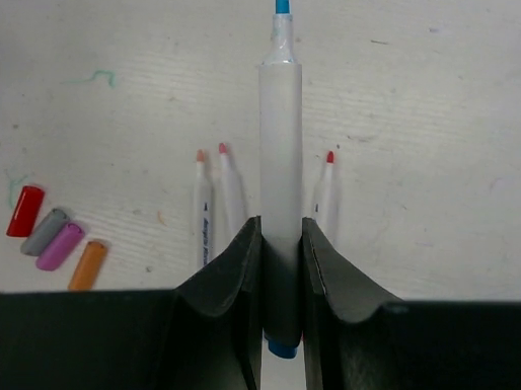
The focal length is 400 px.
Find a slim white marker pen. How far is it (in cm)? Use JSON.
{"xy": [281, 73], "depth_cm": 10.8}
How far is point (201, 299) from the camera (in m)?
0.078
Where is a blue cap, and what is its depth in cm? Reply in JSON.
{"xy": [285, 352], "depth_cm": 11.8}
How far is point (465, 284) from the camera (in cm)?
23.2
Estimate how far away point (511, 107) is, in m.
0.231
